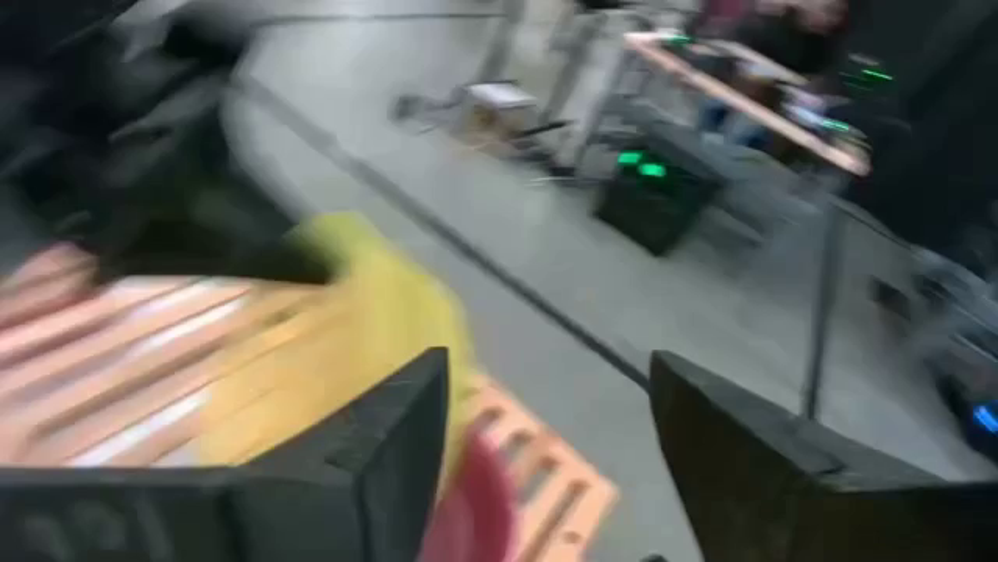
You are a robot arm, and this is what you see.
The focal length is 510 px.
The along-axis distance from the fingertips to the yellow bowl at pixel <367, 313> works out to eight centimetres.
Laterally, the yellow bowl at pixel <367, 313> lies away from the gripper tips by six centimetres left.
